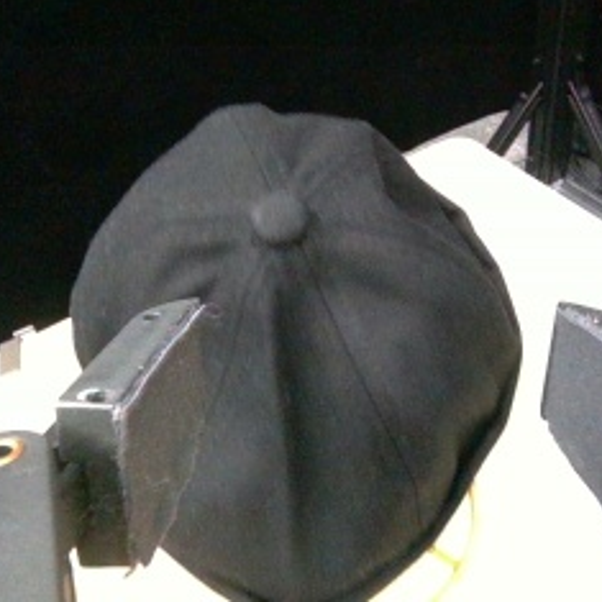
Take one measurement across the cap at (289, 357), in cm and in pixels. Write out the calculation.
Real size ≈ 15.9 cm
Opposite edges: (122, 200), (452, 510)
Apparent size = √((452 − 122)² + (510 − 200)²) = 453 px
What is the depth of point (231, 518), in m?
0.170
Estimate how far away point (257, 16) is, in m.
1.032
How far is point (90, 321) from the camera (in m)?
0.193
